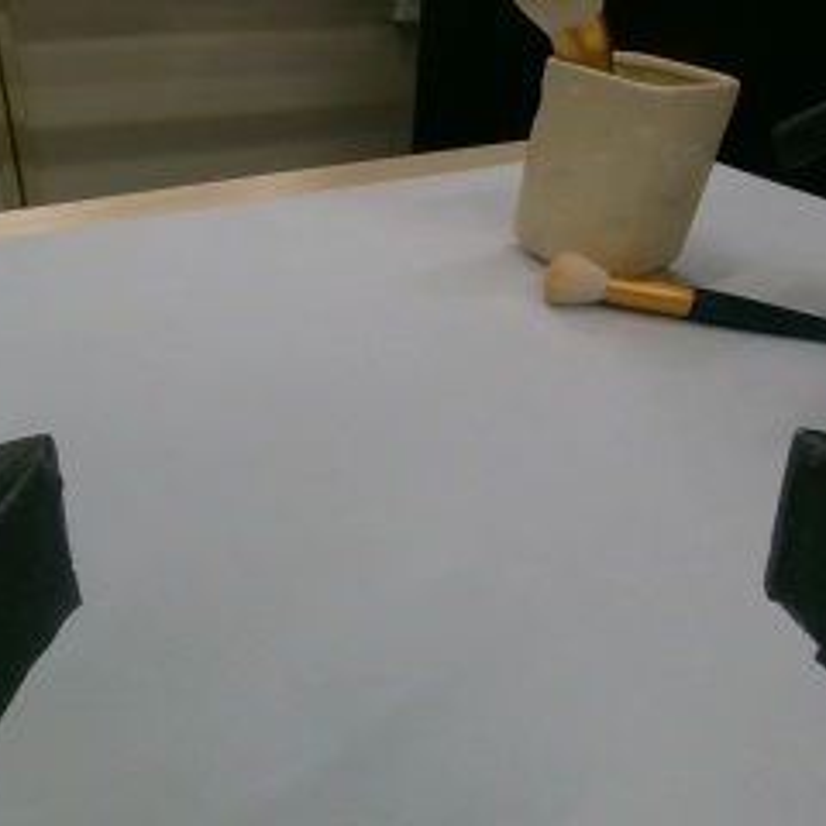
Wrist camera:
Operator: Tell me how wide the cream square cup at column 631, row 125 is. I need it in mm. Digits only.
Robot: 96
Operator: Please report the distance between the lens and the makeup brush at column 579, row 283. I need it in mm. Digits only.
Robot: 392
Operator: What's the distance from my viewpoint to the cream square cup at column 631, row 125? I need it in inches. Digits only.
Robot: 14.6
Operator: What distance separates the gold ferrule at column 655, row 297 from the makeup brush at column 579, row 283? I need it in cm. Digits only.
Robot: 4.1
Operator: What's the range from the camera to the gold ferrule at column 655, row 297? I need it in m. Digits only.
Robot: 0.393
